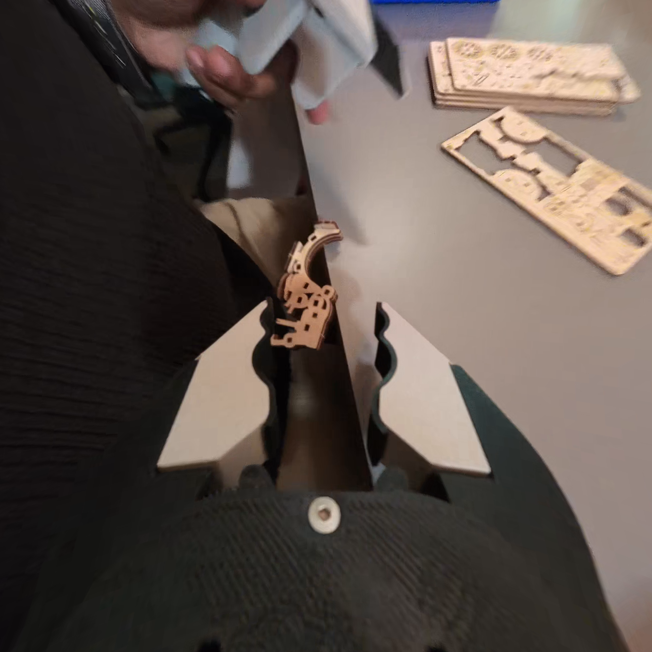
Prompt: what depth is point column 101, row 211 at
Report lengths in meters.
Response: Roughly 0.115 m.

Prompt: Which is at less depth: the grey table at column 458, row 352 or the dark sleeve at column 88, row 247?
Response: The dark sleeve, I think.

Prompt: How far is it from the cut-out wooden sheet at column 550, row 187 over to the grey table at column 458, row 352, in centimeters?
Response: I get 16.9 cm.

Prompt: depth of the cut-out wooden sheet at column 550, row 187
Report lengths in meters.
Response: I'd say 0.217 m.

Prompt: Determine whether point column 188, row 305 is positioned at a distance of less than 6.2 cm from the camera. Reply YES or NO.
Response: NO

